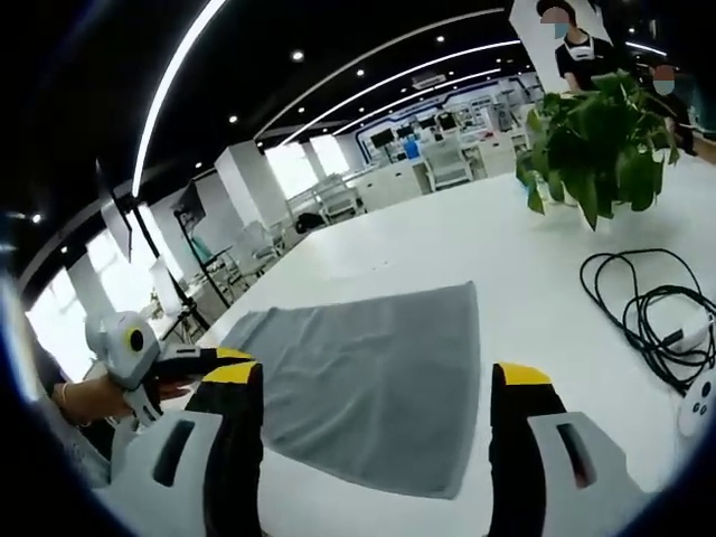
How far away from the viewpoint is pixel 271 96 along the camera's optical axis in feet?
10.152

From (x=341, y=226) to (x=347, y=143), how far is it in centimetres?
591.3

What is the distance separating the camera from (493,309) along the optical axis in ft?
1.040

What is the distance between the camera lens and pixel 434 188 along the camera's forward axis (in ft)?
8.477

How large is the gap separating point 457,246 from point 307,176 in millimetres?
6214

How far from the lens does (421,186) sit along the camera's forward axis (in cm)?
265.5

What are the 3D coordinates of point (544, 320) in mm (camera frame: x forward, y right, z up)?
(250, 234, -81)

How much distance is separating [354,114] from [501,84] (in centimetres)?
434.5

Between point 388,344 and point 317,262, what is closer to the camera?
point 388,344

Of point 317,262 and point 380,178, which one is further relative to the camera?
point 380,178

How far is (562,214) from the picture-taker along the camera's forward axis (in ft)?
1.385

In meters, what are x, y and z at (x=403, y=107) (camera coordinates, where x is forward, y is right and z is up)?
(5.629, 0.919, 4.280)

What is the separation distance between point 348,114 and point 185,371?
6934 millimetres

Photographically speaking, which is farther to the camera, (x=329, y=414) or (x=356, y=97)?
(x=356, y=97)

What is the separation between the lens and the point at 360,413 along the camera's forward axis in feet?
0.852

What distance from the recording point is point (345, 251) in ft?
2.753

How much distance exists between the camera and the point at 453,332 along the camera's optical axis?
1.044 feet
